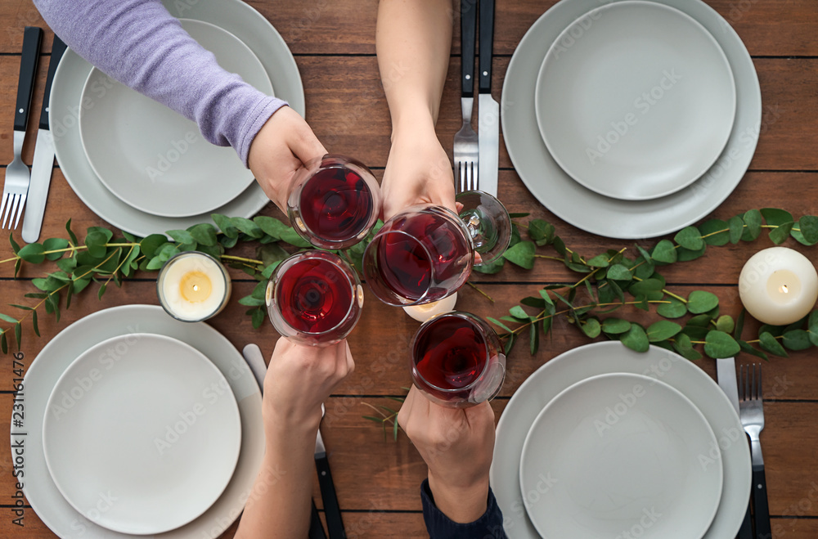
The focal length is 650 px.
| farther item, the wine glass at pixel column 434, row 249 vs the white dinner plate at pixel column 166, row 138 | the white dinner plate |
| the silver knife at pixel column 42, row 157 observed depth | 28.1 inches |
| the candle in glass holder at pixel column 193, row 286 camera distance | 27.1 inches |
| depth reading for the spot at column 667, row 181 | 26.7 inches |
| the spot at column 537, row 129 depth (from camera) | 26.9 inches |
